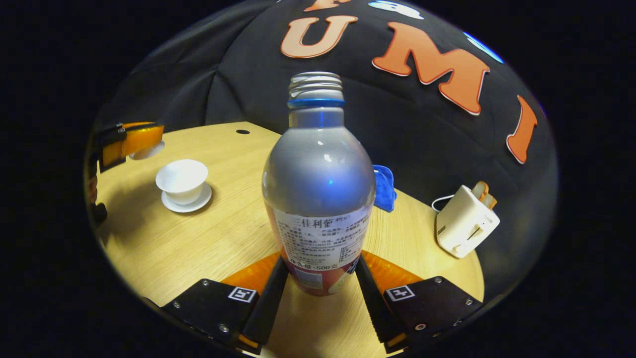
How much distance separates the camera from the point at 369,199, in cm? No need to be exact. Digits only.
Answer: 8
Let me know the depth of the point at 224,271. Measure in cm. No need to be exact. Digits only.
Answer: 14
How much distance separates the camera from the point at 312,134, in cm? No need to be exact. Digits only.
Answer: 7
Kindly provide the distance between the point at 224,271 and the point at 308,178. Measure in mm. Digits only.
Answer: 183
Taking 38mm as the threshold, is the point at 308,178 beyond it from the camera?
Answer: Yes.
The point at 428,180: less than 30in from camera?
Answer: Yes.
